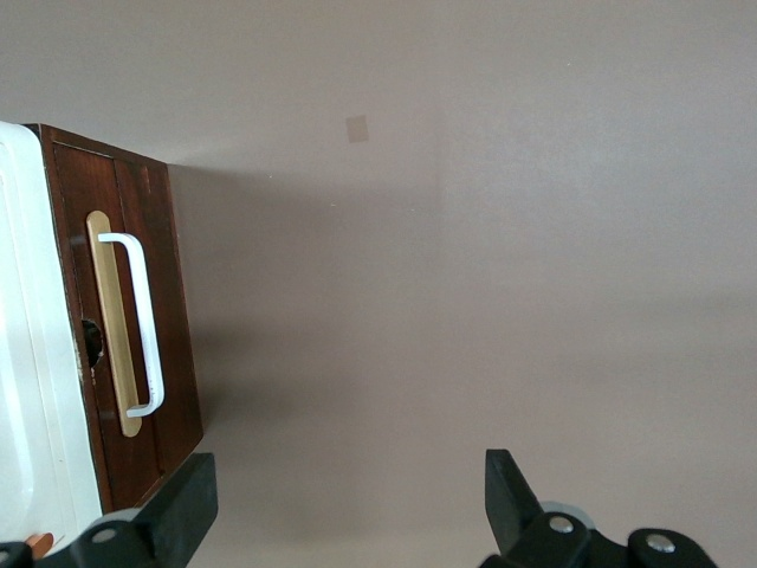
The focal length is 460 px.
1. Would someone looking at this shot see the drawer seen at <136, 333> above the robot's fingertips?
Yes.
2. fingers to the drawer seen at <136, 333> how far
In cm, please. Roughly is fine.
About 36 centimetres.
